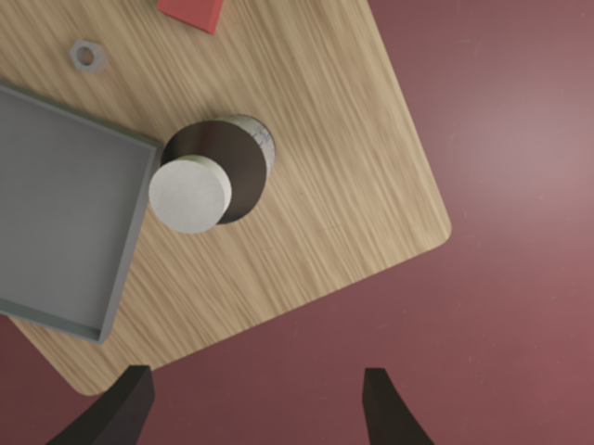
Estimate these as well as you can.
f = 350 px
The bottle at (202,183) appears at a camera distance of 0.135 meters.
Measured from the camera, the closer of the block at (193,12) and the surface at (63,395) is the block at (193,12).
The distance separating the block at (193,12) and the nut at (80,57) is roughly 0.091 meters.
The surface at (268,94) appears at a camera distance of 0.258 meters.
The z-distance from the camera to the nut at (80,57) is 0.244 meters.
